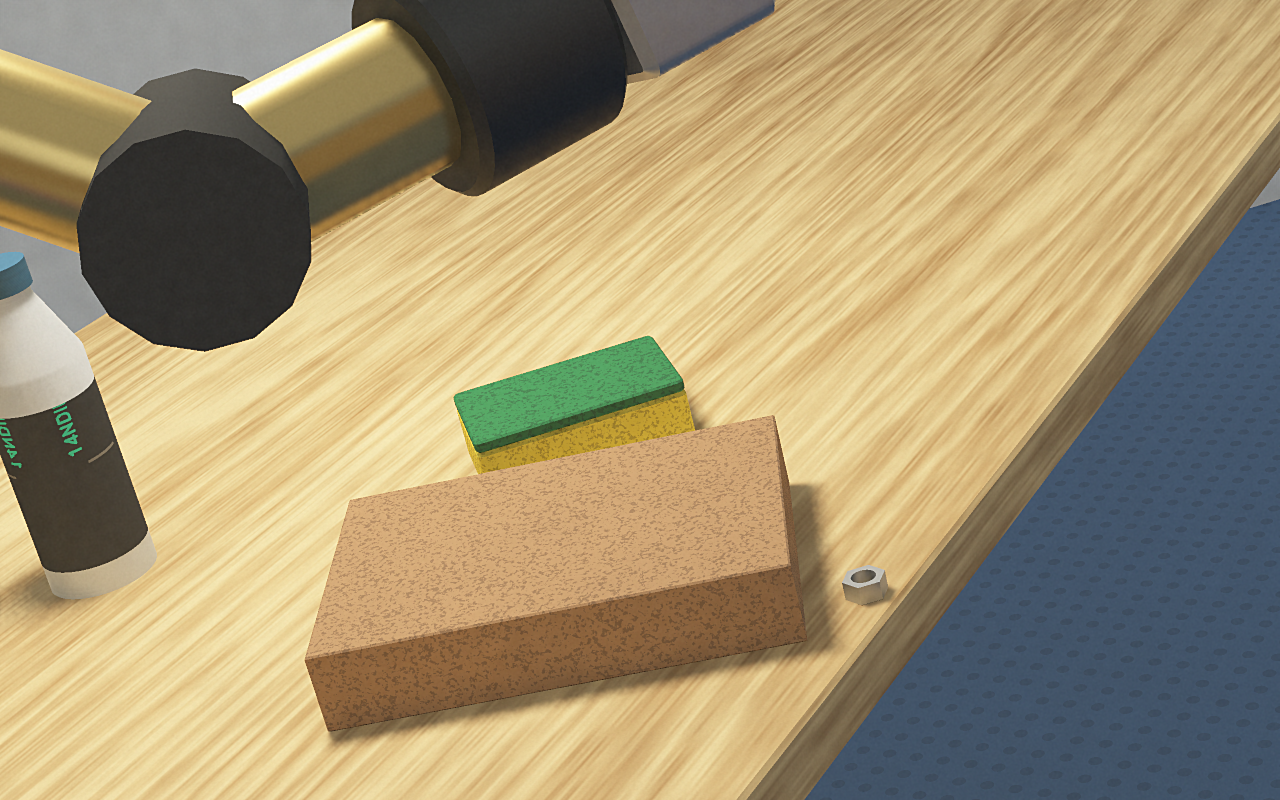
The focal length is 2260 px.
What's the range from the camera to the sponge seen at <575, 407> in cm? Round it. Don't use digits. One hundred eight centimetres
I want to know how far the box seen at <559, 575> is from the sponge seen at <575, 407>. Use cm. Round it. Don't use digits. Seventeen centimetres
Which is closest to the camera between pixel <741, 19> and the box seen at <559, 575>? Pixel <741, 19>
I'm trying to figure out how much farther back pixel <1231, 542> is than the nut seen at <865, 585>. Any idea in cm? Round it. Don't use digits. One hundred eighty centimetres
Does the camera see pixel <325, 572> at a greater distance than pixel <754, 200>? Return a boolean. False
